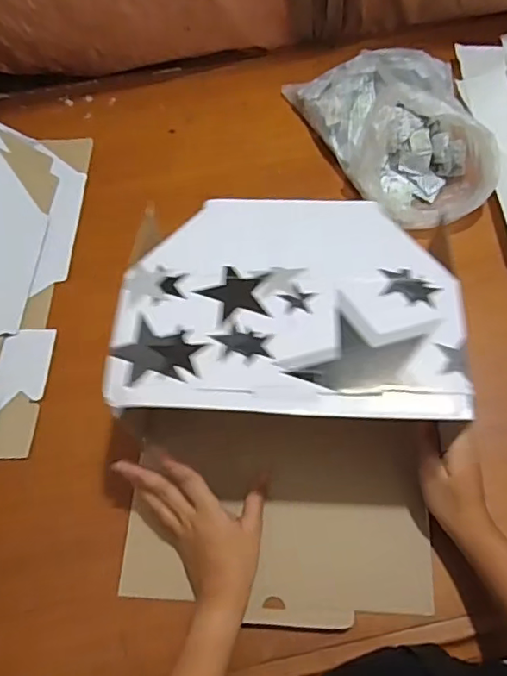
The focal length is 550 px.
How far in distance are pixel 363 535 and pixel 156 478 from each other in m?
0.194

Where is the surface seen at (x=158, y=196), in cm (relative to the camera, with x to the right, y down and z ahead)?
(-12.0, -18.0, 69.0)

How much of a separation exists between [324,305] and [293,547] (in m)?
0.226

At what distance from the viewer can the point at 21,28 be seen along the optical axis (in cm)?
68.1

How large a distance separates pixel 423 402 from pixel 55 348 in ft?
1.306

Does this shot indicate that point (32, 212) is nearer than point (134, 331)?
No

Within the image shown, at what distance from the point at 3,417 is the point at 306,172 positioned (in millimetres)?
448

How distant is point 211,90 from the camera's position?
744 millimetres

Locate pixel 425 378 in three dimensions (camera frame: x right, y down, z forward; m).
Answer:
(0.129, 0.030, 0.405)

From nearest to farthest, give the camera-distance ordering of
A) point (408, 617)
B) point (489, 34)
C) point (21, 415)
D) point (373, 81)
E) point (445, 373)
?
point (445, 373)
point (408, 617)
point (21, 415)
point (373, 81)
point (489, 34)

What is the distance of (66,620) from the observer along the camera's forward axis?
501mm

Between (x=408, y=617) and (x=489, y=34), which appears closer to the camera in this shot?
(x=408, y=617)

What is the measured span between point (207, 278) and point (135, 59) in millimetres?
475

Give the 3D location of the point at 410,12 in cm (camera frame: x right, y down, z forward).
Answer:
(22.4, -46.3, 75.0)

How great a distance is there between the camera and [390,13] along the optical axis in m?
0.759

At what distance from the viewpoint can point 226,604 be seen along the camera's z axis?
1.455 feet

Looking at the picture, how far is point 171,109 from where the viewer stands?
73.5cm

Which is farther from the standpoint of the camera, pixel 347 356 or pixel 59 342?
pixel 59 342

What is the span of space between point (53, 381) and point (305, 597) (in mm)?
331

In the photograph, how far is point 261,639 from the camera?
47.3 cm

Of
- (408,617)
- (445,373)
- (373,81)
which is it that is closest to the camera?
(445,373)

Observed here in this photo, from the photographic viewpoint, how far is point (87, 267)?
2.124 feet

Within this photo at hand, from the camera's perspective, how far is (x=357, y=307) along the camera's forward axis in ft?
1.434
